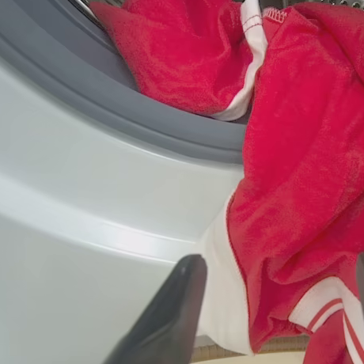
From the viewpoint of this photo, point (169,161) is 229 millimeters away.
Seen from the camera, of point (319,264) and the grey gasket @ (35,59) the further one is the grey gasket @ (35,59).
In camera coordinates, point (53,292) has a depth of 306 millimeters.
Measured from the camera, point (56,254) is 274 millimeters away.
